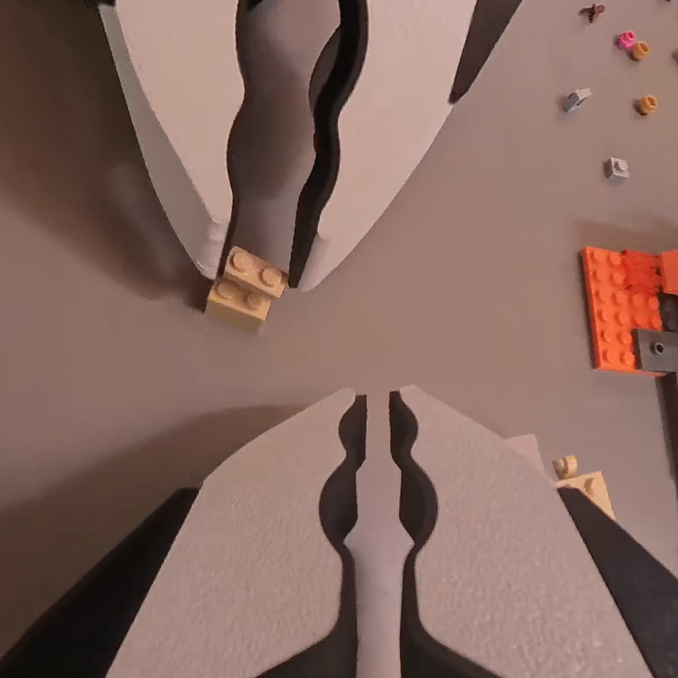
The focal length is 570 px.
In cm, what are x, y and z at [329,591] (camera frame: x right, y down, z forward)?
(-0.1, 3.4, 7.2)

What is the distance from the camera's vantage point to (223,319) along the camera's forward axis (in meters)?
0.169

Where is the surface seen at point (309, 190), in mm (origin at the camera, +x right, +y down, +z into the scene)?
(-6, -33, 144)

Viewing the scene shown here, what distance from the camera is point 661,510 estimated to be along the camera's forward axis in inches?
7.50

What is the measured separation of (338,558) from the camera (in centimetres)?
7.8

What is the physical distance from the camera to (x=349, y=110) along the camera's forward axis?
12.9 centimetres

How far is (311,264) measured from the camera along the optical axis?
0.481 feet

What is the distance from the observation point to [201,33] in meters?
0.119

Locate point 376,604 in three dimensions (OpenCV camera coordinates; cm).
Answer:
(1.1, 7.5, 15.0)

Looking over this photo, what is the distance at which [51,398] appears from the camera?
0.148m

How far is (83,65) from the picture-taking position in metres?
0.188

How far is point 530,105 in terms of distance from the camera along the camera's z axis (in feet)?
0.799
